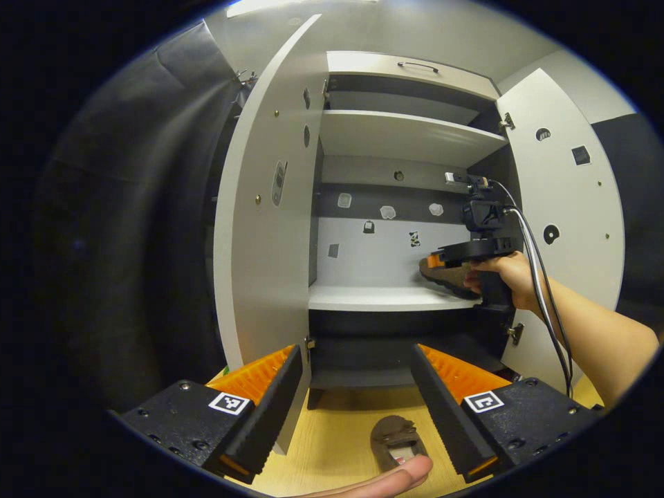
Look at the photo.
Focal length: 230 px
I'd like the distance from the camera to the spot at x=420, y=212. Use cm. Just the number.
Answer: 61.5
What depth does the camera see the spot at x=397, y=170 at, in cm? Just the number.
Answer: 60.9
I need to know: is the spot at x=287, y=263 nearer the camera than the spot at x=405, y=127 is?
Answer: yes
